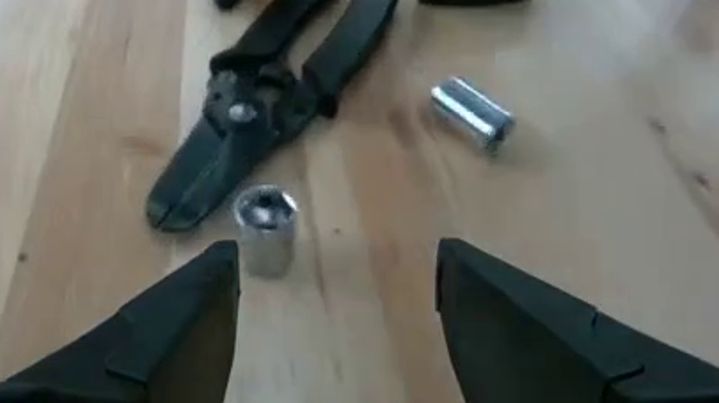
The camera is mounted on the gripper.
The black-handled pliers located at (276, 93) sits 11 cm from the gripper's fingertips.
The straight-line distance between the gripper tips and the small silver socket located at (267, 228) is 5 cm.
